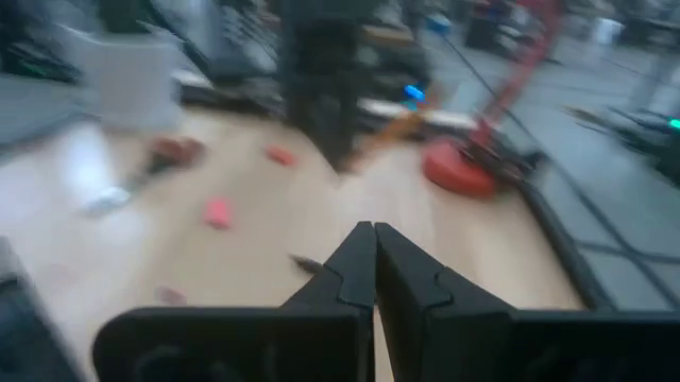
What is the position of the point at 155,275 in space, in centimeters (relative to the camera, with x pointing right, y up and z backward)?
(-17.4, -8.1, -32.4)

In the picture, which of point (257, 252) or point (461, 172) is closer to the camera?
point (257, 252)

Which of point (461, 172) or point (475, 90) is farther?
point (475, 90)

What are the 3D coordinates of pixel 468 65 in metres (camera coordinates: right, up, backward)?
(1.715, 1.659, -4.561)

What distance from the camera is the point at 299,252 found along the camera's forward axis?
0.37 m

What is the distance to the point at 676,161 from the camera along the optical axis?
2.64 metres

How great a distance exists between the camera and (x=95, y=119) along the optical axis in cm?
58.3

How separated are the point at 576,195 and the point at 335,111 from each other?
2601 mm

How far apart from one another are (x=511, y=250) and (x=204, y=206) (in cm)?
37.6

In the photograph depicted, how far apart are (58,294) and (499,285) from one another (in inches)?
16.44

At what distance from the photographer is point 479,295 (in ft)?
0.21

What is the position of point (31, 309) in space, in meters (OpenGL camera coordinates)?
(-0.251, -0.098, -0.278)

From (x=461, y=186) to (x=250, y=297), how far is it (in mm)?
334

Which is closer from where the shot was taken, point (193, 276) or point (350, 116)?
point (350, 116)

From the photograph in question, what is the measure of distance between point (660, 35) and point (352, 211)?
5.19m

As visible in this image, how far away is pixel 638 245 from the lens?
1.91 metres

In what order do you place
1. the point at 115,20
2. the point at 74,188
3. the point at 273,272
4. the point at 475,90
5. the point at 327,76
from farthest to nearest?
the point at 475,90
the point at 115,20
the point at 74,188
the point at 273,272
the point at 327,76

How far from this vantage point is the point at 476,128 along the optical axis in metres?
0.53

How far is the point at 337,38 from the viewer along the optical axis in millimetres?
267

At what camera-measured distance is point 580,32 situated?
4.46 m

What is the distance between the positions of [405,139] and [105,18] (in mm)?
512

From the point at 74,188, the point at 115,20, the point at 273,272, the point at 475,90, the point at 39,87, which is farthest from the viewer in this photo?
the point at 475,90

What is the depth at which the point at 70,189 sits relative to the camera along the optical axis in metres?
0.42
